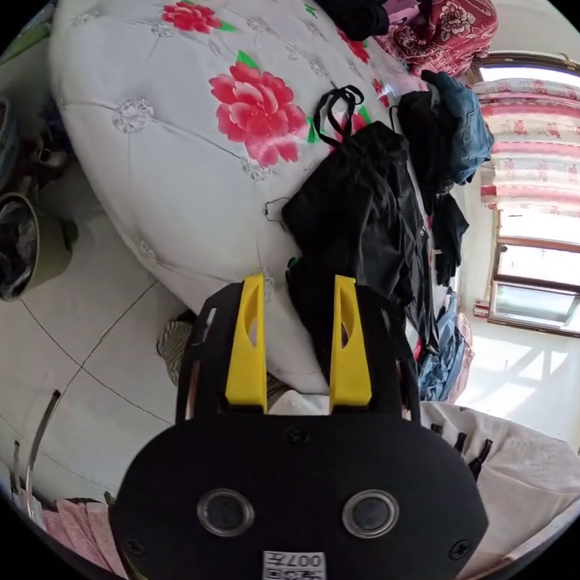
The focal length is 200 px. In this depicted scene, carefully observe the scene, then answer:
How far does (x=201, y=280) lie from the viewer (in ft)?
0.52

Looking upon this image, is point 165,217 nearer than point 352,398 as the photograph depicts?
No

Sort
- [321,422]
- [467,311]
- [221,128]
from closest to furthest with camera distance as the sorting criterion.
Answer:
[321,422] → [221,128] → [467,311]

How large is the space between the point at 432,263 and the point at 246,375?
0.82m

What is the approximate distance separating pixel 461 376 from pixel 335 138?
4.058ft

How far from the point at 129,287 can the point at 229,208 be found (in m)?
0.75

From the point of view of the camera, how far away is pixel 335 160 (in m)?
0.22

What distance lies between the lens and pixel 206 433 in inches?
1.90

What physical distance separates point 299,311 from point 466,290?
8.828 feet

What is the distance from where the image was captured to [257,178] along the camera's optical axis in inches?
6.45

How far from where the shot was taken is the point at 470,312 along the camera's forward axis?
1.95 metres

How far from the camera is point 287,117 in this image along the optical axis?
0.568ft

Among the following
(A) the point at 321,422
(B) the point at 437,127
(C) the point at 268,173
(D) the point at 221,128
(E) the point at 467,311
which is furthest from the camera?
(E) the point at 467,311

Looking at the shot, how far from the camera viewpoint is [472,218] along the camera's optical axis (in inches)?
52.15

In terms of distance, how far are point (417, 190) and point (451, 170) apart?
0.13 meters

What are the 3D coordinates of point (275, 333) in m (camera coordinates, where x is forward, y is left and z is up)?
(0.206, 0.015, -0.044)

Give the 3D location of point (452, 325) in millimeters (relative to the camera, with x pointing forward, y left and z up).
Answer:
(894, -878, -206)

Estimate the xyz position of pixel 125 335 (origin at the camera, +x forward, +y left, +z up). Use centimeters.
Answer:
(64.5, 64.4, -18.6)

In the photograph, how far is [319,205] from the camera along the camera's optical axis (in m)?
0.20

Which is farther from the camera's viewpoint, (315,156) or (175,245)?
(315,156)

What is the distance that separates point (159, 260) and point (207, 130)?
0.361 ft

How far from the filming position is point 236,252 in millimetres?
165

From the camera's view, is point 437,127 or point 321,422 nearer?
point 321,422
